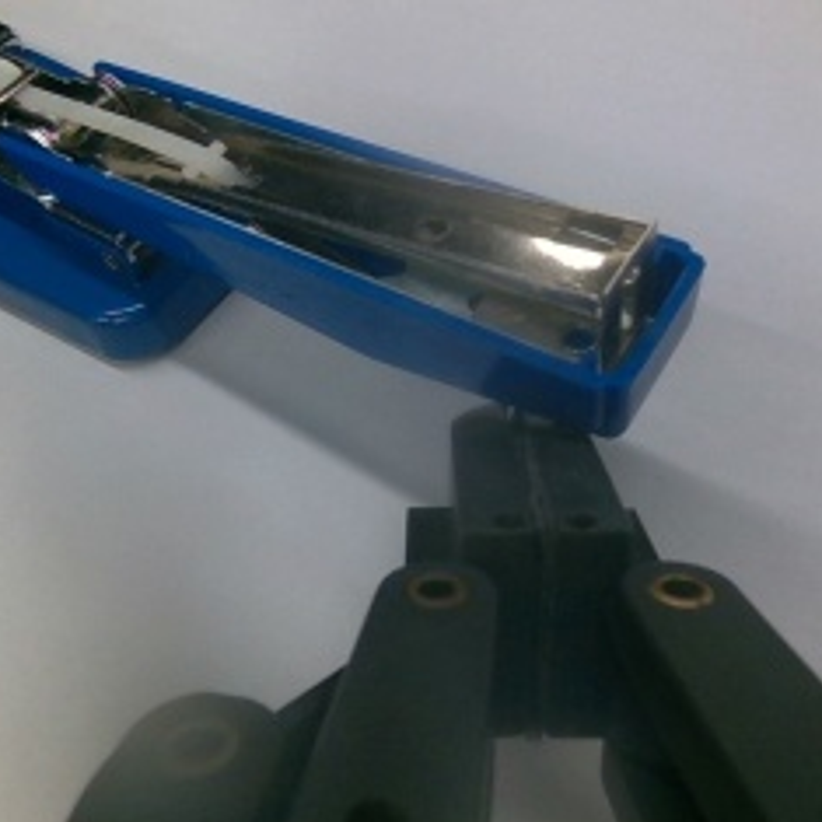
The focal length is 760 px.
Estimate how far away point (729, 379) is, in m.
0.129
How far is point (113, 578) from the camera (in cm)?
11.8
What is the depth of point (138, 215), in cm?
11.8
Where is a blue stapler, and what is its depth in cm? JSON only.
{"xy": [106, 197], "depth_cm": 12.0}
